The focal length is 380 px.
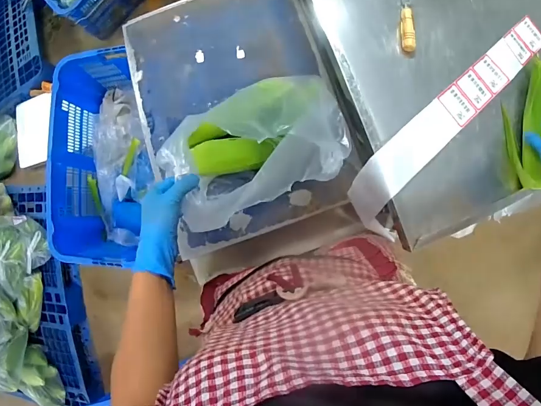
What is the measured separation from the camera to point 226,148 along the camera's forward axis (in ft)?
2.32

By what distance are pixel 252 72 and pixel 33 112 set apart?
43.91 inches

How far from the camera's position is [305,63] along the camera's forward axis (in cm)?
82.3

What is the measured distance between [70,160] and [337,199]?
95.0 centimetres

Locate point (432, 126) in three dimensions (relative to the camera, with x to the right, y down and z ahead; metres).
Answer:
(0.275, -0.126, 0.585)

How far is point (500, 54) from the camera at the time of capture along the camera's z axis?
577 mm

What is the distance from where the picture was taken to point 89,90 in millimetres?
1292

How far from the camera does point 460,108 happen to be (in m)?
0.58

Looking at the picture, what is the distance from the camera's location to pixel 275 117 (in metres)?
0.66

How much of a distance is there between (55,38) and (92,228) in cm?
92.3

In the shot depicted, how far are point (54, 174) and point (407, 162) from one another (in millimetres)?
1089

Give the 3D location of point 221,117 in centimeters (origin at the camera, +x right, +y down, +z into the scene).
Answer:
(-8.6, -14.5, 63.1)

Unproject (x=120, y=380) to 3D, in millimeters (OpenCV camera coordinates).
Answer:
(-174, 203, 365)

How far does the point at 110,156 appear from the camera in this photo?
4.274ft

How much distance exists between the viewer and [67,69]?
1.15 meters

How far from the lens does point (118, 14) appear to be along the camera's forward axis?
1347 mm

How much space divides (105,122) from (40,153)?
1.184ft
